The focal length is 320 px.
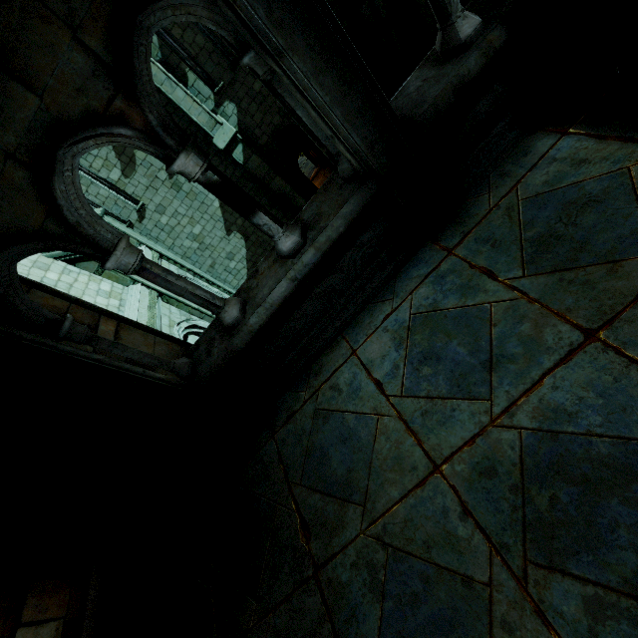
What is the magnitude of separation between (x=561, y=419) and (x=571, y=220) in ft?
4.97

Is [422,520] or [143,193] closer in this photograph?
[422,520]

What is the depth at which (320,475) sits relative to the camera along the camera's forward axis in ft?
9.88

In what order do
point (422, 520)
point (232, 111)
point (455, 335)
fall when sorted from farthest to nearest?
point (232, 111), point (455, 335), point (422, 520)

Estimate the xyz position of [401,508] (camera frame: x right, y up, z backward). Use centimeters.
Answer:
(62, -143, -240)

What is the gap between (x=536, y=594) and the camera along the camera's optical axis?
1745 millimetres

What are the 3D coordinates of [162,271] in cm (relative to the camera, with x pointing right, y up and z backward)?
(-138, 42, -283)

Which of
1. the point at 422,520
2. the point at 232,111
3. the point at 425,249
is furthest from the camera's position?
the point at 232,111

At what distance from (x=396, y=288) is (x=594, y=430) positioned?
1.95 m

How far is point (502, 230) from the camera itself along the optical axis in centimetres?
280

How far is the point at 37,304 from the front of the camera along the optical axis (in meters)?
2.68

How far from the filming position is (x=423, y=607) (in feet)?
6.75

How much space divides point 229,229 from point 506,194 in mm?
12549

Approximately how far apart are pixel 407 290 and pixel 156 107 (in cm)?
255

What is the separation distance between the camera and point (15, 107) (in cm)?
191

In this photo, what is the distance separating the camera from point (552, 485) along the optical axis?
189 centimetres

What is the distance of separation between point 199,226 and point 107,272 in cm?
471

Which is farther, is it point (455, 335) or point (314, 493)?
point (314, 493)

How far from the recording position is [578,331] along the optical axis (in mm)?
2121

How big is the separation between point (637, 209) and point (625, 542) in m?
2.07

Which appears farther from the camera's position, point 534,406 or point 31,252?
point 31,252

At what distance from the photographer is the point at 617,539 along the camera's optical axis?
1.64 meters

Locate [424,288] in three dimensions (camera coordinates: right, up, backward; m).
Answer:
(1.03, 0.30, -3.11)
